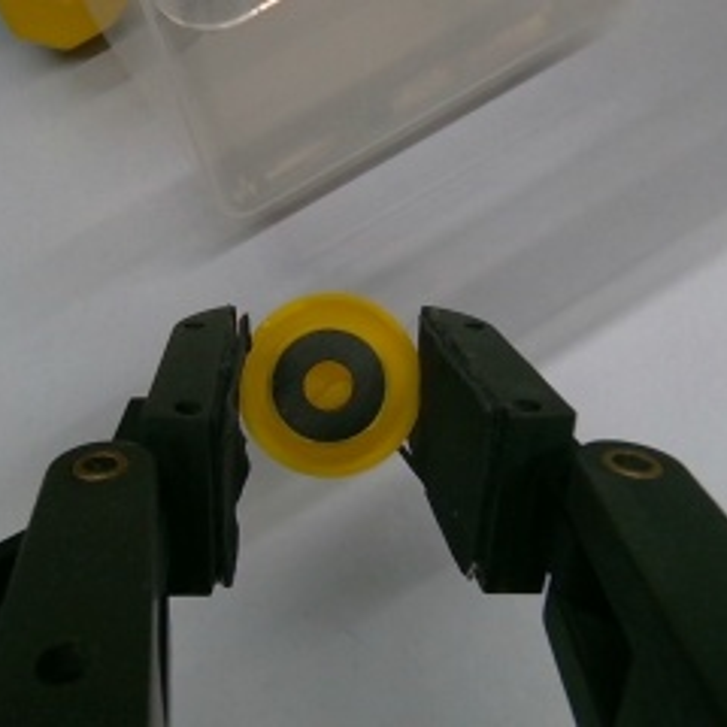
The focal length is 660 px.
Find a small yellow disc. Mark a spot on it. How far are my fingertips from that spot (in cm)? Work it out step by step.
Where the fingertips would meet: at (340, 407), depth ≈ 11.4 cm
Small yellow disc: at (331, 365), depth ≈ 9.3 cm
Forward = object depth - fingertip depth = 9.3 - 11.4 = -2.1 cm
Right of the fingertips ≈ -0.3 cm
Down from the fingertips ≈ -0.7 cm
Total distance = sqrt(forward^2 + right^2 + down^2) = sqrt((-2.1)^2 + (-0.3)^2 + (-0.7)^2) = 2.2 cm
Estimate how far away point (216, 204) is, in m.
0.175
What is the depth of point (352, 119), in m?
0.179
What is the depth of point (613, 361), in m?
0.150
